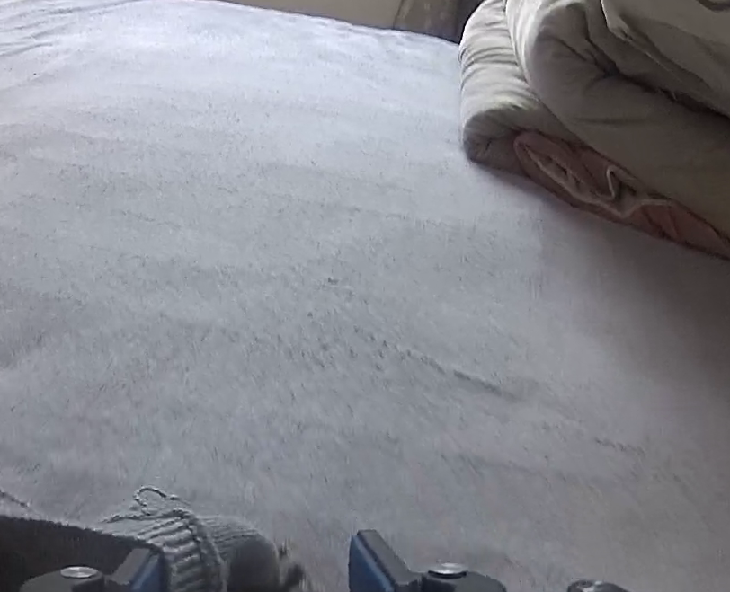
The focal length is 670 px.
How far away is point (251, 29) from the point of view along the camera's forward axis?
105.2 cm

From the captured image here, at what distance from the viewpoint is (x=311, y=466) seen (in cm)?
28.8

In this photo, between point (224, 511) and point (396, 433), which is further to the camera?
point (396, 433)

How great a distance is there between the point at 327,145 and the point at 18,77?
38.2 cm

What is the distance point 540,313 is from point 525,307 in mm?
11

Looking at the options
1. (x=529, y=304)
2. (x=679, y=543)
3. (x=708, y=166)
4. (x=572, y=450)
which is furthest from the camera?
(x=708, y=166)

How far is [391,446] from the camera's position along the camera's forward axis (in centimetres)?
31.1

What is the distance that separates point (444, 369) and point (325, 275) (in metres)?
0.103

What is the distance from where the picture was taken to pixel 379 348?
1.226 feet

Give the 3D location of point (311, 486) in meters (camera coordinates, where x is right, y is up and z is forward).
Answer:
(-0.022, -0.081, 0.278)

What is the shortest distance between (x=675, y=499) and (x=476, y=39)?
2.395 feet

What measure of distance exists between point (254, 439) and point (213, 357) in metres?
0.062

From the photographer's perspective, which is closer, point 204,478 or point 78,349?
point 204,478

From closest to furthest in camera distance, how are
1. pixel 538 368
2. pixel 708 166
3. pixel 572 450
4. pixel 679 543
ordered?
1. pixel 679 543
2. pixel 572 450
3. pixel 538 368
4. pixel 708 166

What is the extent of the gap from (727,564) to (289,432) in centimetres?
23.7

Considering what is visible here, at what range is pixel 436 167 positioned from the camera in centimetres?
63.3

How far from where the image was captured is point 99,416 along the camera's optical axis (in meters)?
0.285

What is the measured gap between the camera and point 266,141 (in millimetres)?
604

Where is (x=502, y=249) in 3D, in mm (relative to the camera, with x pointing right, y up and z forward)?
(107, 38, 517)

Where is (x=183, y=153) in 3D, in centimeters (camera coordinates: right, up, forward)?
(-15.2, 12.6, 55.3)

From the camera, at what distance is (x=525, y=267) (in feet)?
1.641

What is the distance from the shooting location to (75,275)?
14.75 inches

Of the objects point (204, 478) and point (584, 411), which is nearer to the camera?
point (204, 478)
